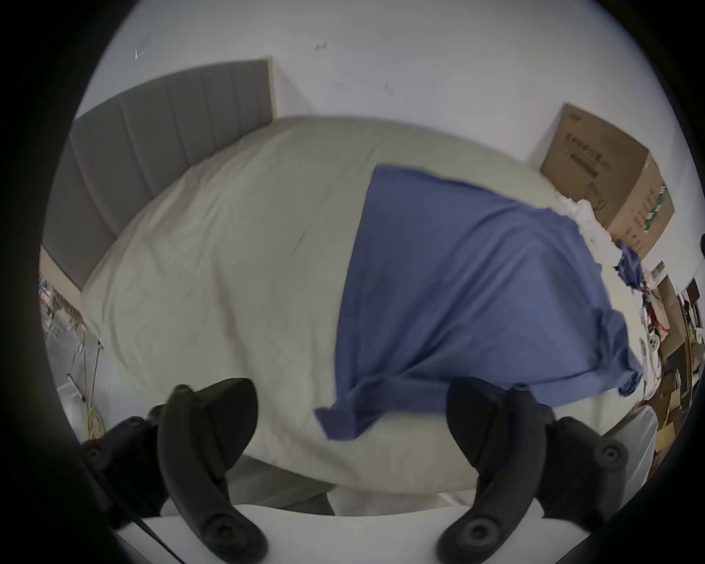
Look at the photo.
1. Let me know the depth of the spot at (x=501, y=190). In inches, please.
15.8 inches
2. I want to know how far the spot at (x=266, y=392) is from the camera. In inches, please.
6.1 inches
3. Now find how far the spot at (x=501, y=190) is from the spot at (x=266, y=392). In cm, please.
60.7 centimetres
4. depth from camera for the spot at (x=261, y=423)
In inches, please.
5.4 inches
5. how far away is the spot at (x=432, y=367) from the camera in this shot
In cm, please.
17.1 centimetres
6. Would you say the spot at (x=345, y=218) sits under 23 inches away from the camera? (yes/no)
yes
